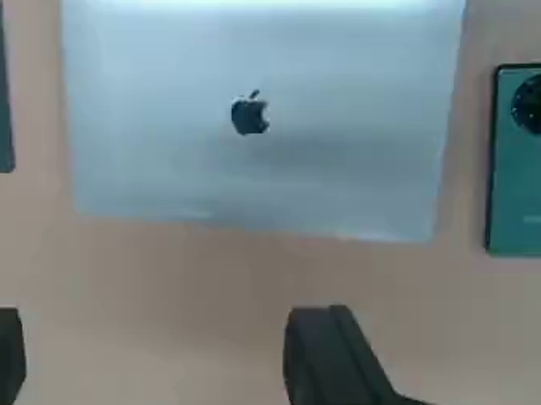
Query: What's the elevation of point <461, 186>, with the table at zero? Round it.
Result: It's 0 cm up.
